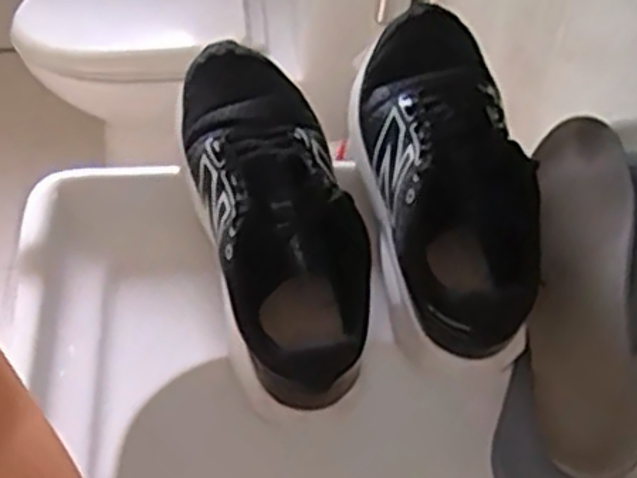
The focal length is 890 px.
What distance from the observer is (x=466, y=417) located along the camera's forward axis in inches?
23.49

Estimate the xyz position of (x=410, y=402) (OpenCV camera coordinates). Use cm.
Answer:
(6.2, 11.0, 60.4)

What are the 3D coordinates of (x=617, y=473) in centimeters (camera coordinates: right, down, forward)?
(17.7, 13.9, 53.7)

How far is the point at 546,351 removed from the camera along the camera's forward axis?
23.18 inches

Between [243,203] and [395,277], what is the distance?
0.12 metres

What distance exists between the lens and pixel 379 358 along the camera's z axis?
24.17 inches

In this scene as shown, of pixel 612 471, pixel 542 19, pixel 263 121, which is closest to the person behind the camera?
pixel 612 471

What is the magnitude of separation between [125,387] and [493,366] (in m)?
0.25

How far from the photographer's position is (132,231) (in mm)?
631

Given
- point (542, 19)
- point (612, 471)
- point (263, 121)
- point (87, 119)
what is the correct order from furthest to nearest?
point (87, 119) > point (542, 19) > point (263, 121) > point (612, 471)

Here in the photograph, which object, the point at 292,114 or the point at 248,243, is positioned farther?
the point at 292,114

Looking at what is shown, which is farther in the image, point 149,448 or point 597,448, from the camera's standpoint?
point 149,448

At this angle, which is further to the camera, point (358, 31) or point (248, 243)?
point (358, 31)

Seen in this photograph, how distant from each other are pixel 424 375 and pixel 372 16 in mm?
804

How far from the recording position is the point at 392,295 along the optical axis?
1.990 feet

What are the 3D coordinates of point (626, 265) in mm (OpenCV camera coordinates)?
(203, 18, 597)

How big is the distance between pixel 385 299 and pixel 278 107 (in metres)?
0.15

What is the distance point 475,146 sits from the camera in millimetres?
579

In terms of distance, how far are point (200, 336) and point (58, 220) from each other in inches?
5.42

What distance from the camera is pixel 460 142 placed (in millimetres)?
582

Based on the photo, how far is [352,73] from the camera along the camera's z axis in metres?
1.38

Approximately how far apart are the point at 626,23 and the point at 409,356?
0.79 meters

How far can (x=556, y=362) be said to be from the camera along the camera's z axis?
0.58 metres
